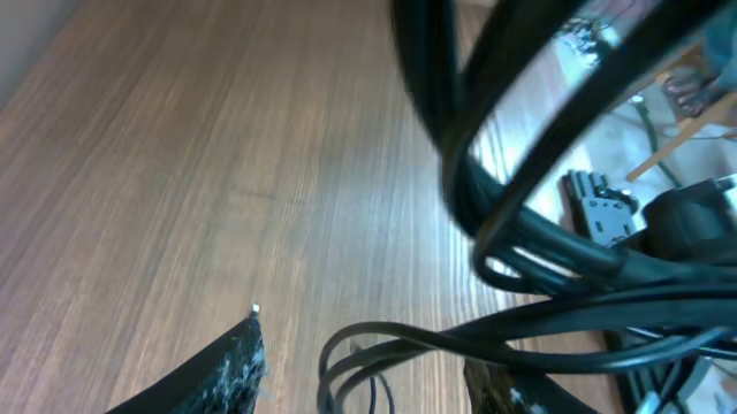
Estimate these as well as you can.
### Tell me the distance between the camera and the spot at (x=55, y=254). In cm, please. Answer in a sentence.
The distance from the camera to the spot at (x=55, y=254) is 37.6 cm.

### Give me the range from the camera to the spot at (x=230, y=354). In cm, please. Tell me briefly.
The spot at (x=230, y=354) is at a depth of 7.3 cm.

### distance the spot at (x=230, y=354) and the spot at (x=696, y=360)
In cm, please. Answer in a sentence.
The segment joining the spot at (x=230, y=354) and the spot at (x=696, y=360) has a length of 47.7 cm.

